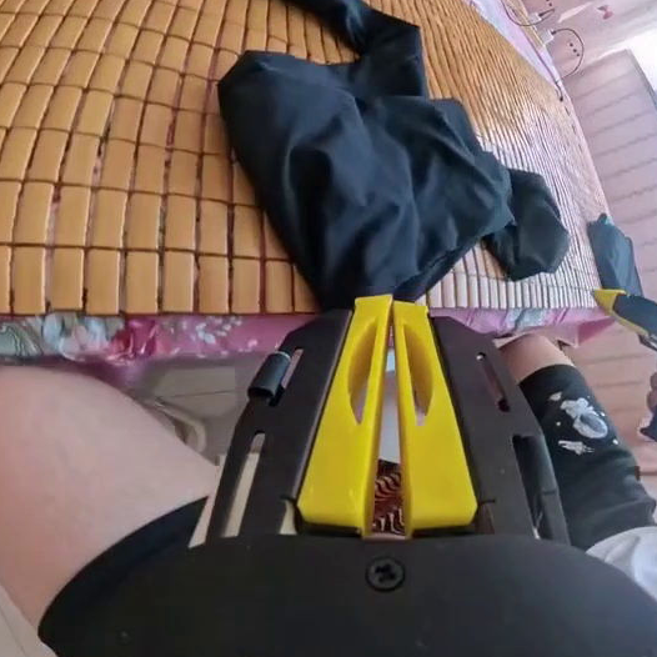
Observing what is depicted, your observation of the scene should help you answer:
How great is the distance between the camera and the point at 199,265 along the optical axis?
24.3cm

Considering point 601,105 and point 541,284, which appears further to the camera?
point 601,105

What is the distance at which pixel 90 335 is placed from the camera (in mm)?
217

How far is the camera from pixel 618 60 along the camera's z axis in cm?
104.3

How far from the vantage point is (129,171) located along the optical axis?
0.220 m

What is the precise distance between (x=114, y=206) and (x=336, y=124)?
18.5cm

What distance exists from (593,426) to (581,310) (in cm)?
37.4

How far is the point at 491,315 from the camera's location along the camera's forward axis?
43.9 cm

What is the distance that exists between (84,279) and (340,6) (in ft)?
1.342

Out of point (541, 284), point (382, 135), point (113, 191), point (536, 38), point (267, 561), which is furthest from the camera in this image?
point (536, 38)

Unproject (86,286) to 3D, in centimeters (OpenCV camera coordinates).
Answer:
(-15.7, -2.3, 20.1)

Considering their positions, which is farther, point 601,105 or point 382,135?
point 601,105

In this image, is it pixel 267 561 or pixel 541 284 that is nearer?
pixel 267 561

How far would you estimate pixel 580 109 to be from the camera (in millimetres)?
1280

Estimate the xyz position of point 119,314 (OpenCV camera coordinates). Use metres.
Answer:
(-0.139, -0.007, 0.215)

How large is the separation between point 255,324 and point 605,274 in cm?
89.8

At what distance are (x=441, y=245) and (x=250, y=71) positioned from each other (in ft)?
0.815

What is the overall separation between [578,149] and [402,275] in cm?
114.6

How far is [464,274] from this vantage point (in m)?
0.396

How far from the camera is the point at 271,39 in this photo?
11.66 inches

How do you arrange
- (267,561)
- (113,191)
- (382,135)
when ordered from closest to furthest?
(267,561)
(113,191)
(382,135)

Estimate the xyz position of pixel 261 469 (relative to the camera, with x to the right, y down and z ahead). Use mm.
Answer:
(-15, 30, 73)

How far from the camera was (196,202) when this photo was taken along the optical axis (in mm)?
245
